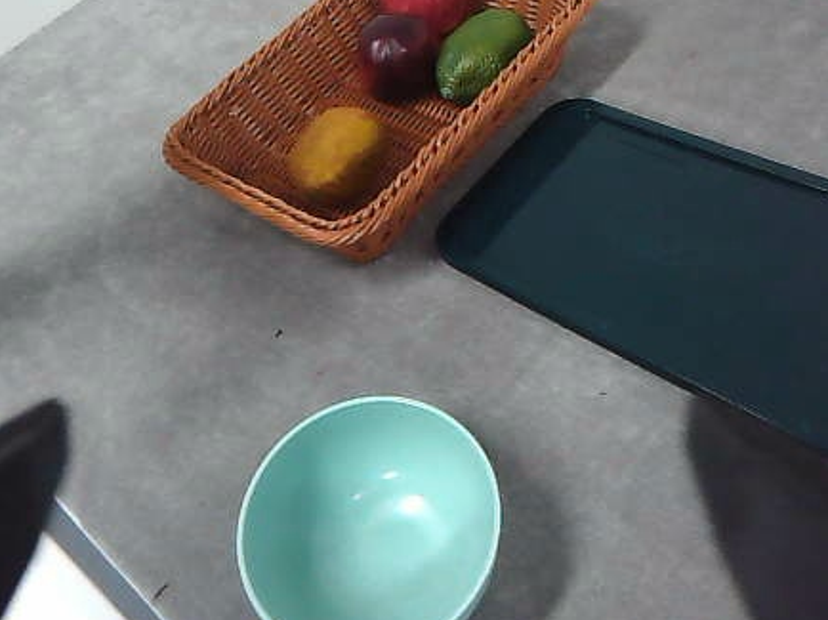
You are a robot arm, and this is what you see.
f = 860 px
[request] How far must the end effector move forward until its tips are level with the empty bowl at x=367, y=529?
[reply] 23.5 cm
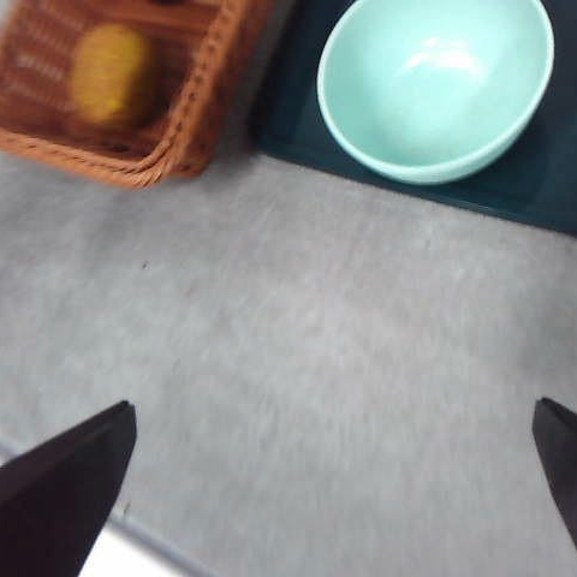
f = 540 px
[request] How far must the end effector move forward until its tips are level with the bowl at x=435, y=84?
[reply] 24.7 cm
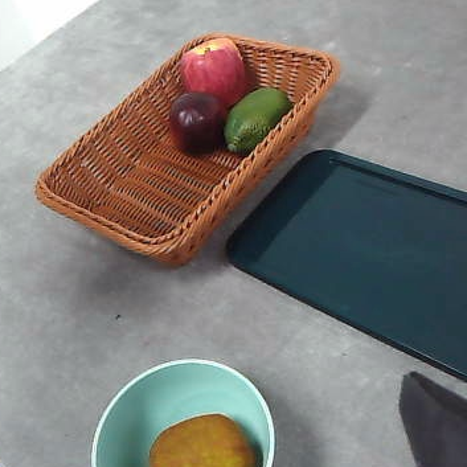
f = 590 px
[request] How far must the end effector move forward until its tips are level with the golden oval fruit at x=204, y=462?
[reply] 20.4 cm
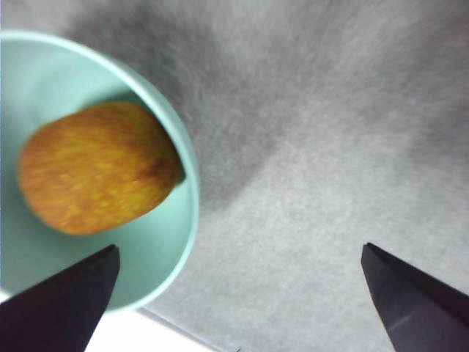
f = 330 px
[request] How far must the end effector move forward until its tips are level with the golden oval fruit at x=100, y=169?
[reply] 2.4 cm
